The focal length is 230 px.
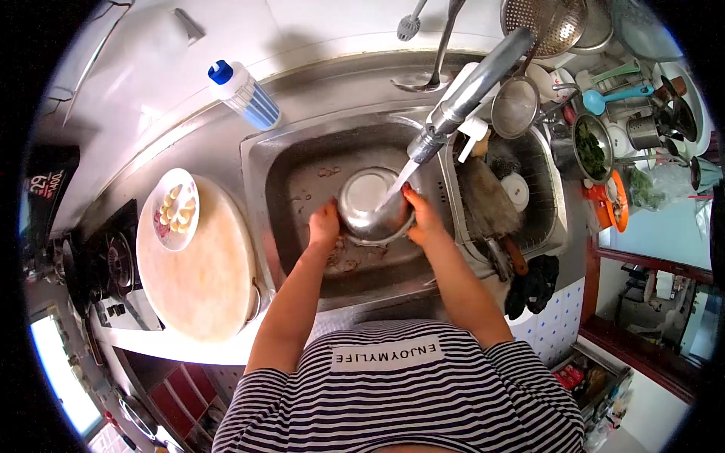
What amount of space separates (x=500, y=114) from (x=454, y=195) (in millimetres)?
202

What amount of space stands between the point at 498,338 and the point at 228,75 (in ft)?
1.757

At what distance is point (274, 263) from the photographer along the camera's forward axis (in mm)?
437

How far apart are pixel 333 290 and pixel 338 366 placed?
0.344 meters

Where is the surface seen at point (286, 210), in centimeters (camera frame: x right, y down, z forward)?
(-23.6, -7.0, 58.8)

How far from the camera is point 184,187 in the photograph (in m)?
0.375

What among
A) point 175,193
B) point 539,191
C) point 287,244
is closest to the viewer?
point 175,193

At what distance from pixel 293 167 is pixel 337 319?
0.398 meters

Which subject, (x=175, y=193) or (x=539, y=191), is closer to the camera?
(x=175, y=193)

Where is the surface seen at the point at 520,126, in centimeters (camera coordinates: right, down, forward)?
(22.5, -16.9, 27.6)

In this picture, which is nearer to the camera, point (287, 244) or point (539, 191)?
point (539, 191)

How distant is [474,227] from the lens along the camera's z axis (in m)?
0.482

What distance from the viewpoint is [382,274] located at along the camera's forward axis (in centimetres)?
58.7

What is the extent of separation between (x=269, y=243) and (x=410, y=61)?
1.605ft

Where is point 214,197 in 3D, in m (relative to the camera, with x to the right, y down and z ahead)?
(-0.326, -0.079, 0.387)

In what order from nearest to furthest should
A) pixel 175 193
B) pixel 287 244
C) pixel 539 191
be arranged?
pixel 175 193, pixel 539 191, pixel 287 244

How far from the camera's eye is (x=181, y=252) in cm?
39.6

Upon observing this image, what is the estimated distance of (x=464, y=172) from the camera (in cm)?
49.4

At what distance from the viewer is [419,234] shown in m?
0.427

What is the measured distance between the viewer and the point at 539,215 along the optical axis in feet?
1.582

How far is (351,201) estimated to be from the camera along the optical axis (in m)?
0.440

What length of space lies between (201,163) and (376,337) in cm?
68.3
